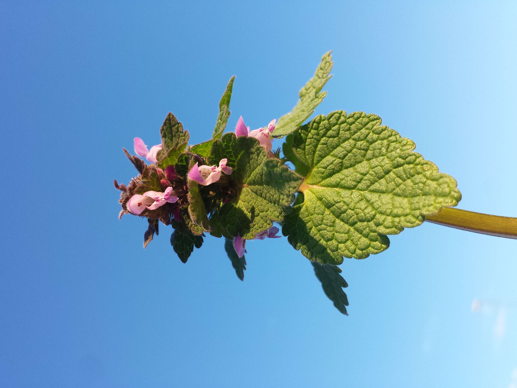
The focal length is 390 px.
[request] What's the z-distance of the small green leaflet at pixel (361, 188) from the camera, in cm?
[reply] Somewhere near 6.0 centimeters.
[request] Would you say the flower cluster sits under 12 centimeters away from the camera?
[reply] yes
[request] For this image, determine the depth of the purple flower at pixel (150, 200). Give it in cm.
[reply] Depth: 6.2 centimeters.
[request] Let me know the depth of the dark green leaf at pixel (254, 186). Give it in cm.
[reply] Depth: 6.1 centimeters.
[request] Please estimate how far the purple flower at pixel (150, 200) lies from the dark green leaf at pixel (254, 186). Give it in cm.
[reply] Somewhere around 1.7 centimeters.
